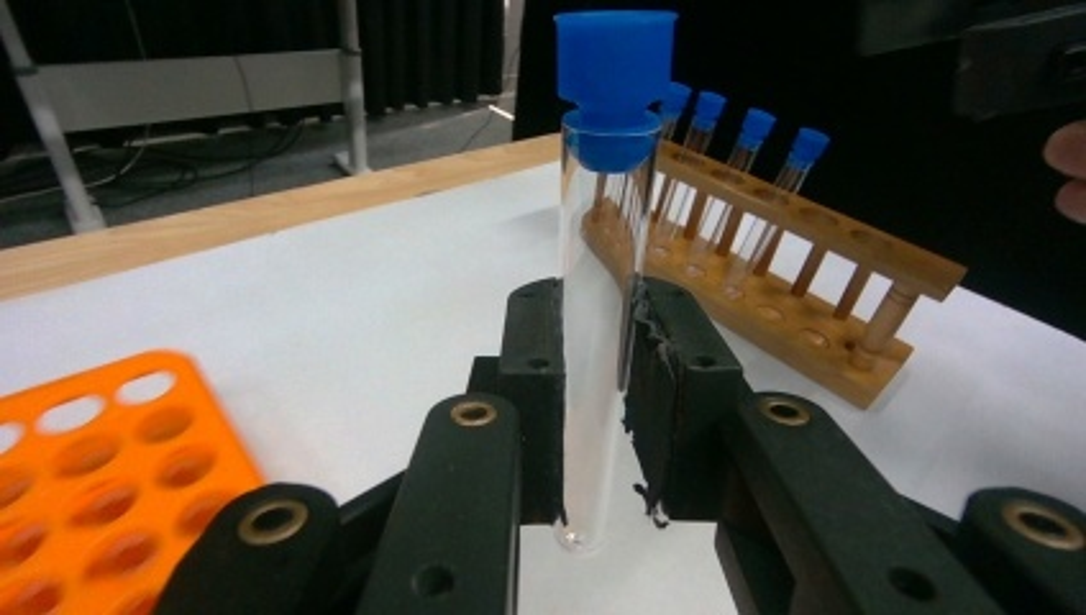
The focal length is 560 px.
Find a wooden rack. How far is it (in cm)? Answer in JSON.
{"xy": [846, 352], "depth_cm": 33.4}
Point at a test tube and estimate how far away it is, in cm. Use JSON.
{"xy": [751, 260], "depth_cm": 38.4}
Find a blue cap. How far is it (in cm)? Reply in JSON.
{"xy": [613, 42], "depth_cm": 6.8}
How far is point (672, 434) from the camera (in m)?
0.076
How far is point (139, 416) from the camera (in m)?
0.194
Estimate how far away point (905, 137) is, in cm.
75.2
